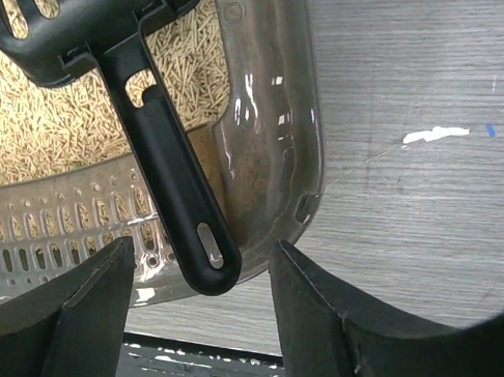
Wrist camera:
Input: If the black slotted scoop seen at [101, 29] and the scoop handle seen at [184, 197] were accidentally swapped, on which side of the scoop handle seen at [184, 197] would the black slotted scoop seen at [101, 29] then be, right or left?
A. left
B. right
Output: B
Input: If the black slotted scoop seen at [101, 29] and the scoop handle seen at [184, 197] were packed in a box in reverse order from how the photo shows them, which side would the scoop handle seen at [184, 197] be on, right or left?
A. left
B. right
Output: A
